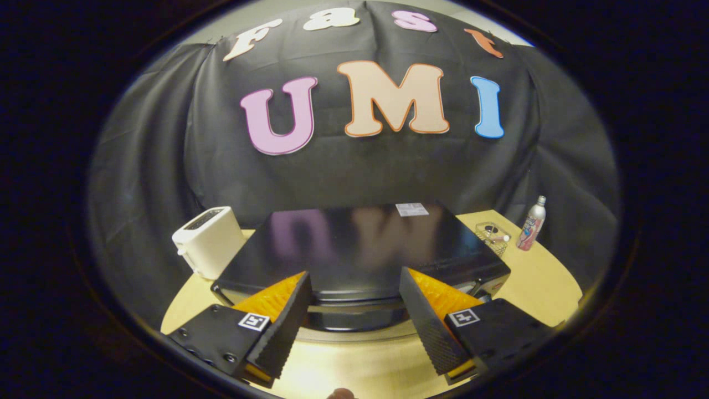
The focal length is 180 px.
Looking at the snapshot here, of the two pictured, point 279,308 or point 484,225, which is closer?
point 279,308

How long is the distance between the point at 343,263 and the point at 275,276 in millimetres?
72

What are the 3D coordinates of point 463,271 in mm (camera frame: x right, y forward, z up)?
(102, 146, -73)

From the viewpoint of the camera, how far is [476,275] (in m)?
0.14

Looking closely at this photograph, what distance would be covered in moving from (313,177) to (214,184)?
440 mm

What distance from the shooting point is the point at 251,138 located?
0.51 meters

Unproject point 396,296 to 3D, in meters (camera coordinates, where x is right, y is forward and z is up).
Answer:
(0.032, 0.133, -0.087)

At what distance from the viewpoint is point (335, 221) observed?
0.26 metres

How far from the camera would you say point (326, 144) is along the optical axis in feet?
1.73

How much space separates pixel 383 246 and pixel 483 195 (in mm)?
649

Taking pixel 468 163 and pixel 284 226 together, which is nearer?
pixel 284 226

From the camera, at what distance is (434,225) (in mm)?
230

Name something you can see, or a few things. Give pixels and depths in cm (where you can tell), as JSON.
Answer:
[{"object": "pale wooden table", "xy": [545, 282]}, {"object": "slim pink-and-silver bottle", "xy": [532, 223]}, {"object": "glossy black toaster oven", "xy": [360, 249], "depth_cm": 19.5}, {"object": "white plastic pop-up toaster", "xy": [209, 241], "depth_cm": 31.5}, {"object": "small clear container", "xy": [493, 235]}]

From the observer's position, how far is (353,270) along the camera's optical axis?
16.5 centimetres

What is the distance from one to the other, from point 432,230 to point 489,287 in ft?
0.37

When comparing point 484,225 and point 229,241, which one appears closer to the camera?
point 229,241

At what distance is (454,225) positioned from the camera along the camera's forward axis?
22.5 cm

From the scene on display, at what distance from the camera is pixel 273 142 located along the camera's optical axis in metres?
0.52
